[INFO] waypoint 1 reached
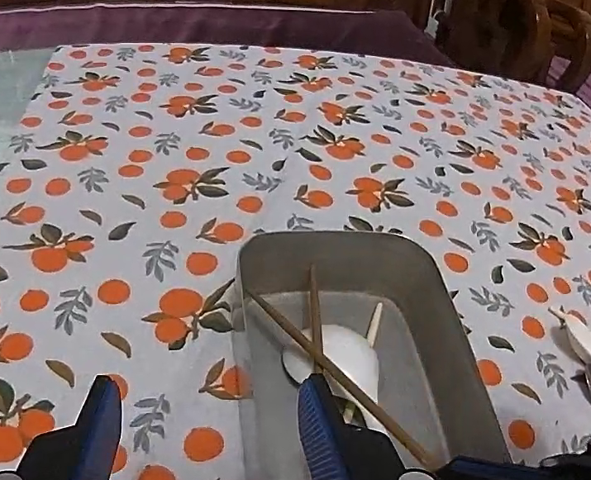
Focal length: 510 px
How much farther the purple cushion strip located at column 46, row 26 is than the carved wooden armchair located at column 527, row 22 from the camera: 156 mm.
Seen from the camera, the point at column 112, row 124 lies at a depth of 464 mm.
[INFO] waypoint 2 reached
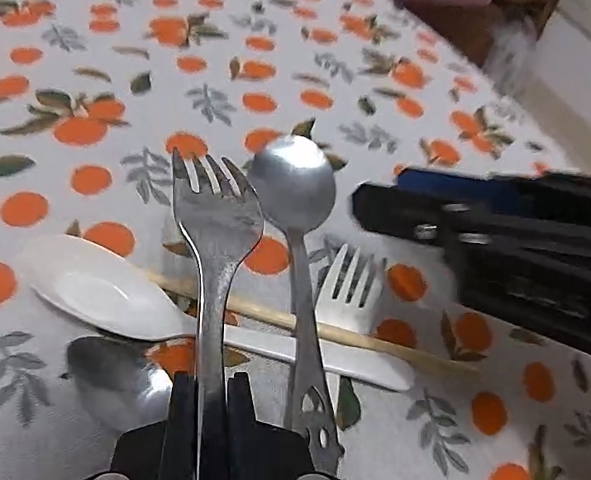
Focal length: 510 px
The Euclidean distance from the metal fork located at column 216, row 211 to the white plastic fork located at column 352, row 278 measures 76 mm.
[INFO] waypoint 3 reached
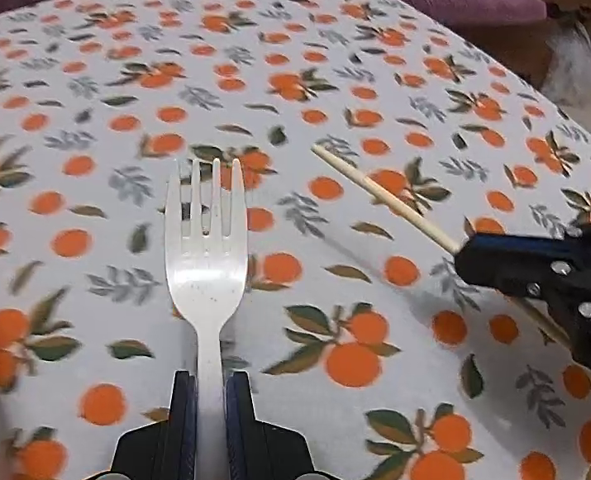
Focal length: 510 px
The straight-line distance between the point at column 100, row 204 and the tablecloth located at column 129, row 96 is 124 mm.
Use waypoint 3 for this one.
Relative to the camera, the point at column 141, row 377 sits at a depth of 217 mm.
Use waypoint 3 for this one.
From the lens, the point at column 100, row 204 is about 287 mm away.
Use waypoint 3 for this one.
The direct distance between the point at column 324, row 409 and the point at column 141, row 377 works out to 84 mm.
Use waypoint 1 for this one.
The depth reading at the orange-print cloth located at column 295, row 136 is 492 mm.
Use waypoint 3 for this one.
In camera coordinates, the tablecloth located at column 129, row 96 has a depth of 370 mm.
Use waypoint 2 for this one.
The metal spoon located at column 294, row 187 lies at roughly 214 mm from the camera.
